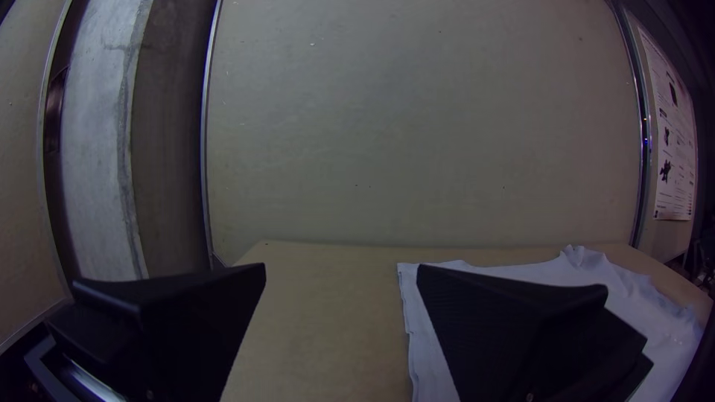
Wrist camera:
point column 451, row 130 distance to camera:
52.5 centimetres
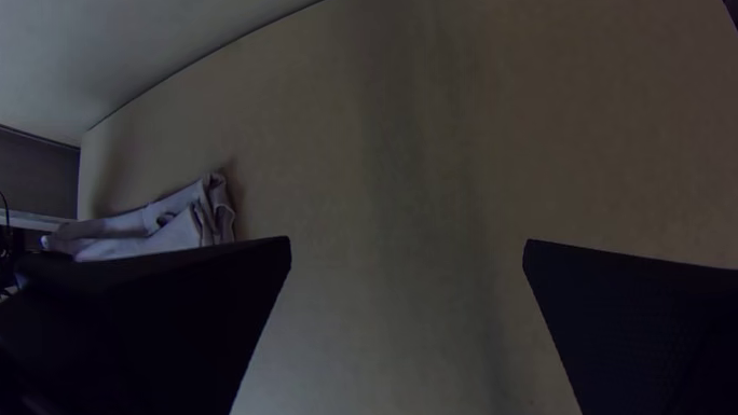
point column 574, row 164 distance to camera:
27.9 centimetres
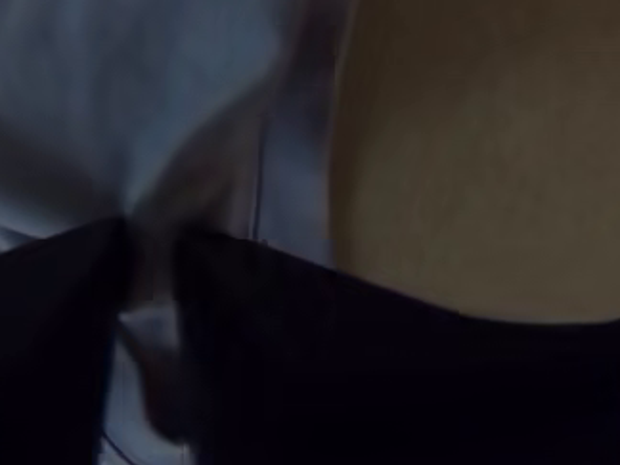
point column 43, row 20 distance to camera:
12.1 centimetres
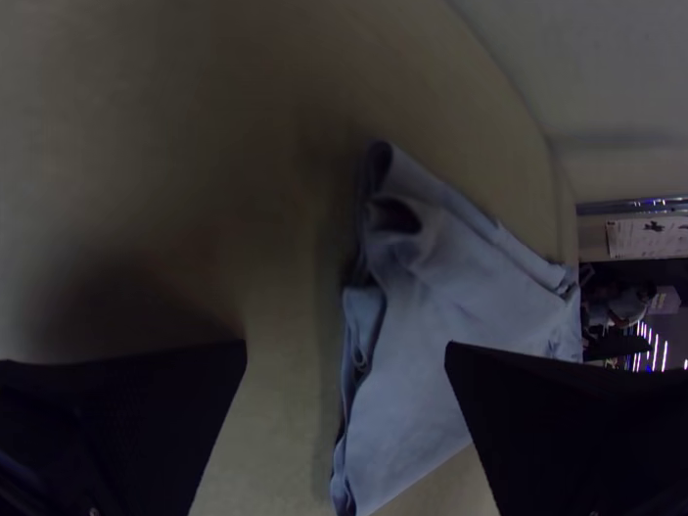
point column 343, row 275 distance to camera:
15.1 centimetres
